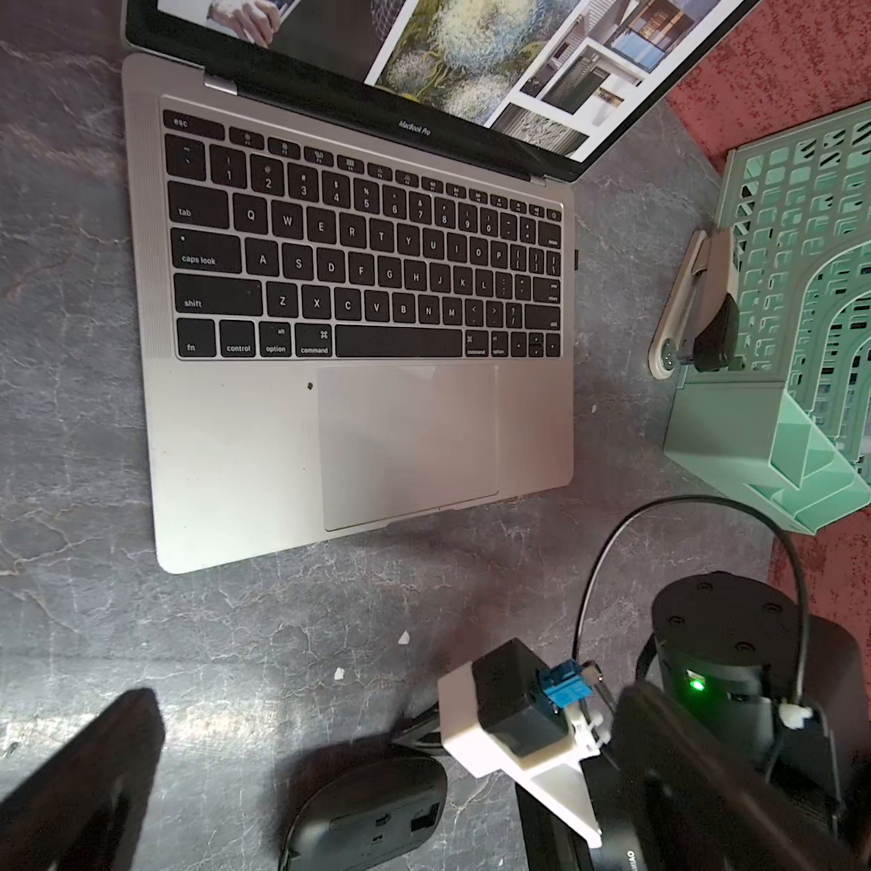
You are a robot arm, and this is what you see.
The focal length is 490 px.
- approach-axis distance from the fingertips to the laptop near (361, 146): 24.5 centimeters
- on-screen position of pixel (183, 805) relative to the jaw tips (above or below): below
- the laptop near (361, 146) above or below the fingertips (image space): above
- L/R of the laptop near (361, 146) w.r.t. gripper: left
